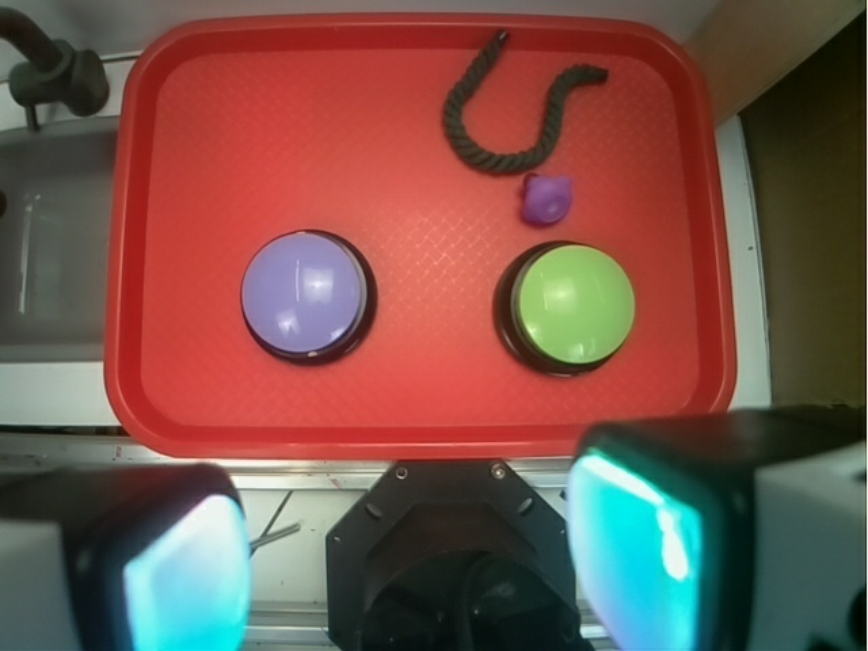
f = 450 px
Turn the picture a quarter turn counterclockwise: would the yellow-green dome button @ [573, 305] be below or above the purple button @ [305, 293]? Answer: above
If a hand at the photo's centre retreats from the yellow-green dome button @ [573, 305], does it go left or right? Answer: left
